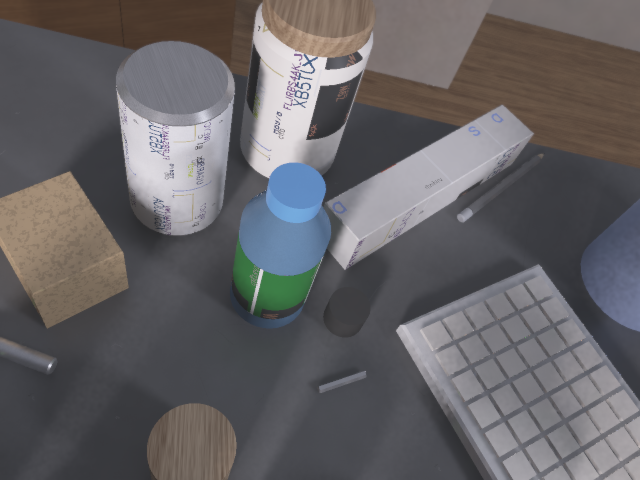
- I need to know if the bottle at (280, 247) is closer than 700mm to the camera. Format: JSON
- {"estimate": true}
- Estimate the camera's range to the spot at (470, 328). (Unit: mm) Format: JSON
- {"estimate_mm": 415}
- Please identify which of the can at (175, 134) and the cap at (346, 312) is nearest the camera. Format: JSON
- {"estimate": "can"}
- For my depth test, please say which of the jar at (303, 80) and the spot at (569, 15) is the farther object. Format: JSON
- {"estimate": "spot at (569, 15)"}
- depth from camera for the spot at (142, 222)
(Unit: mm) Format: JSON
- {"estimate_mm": 421}
